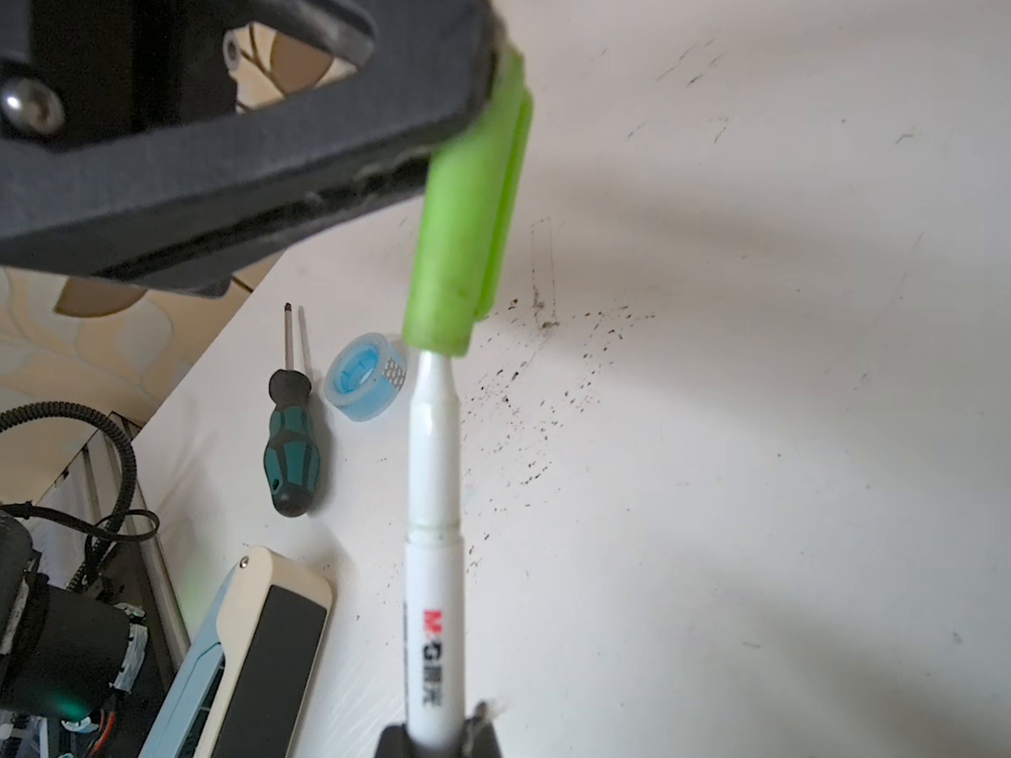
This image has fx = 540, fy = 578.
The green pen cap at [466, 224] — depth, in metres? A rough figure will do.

It's about 0.08 m away.

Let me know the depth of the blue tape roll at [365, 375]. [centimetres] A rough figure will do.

Estimated at 35 cm.

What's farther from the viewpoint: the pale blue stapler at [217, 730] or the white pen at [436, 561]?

The pale blue stapler is deeper.

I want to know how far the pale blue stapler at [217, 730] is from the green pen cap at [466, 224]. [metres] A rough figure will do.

It's about 0.22 m.

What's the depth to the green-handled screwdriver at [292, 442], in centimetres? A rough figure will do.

Estimated at 32 cm.

